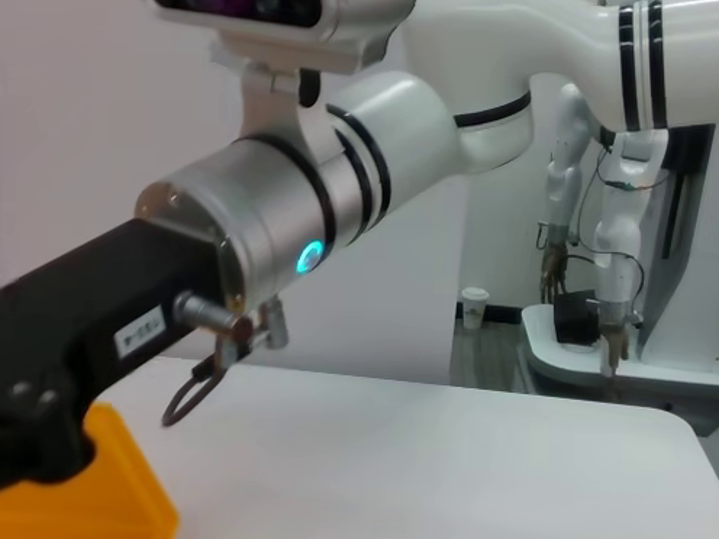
more remote of point x=86, y=116 and point x=595, y=399 = point x=595, y=399
larger camera distance point x=629, y=471 or point x=599, y=255 = point x=599, y=255
point x=419, y=512 compared to point x=344, y=287, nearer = point x=419, y=512
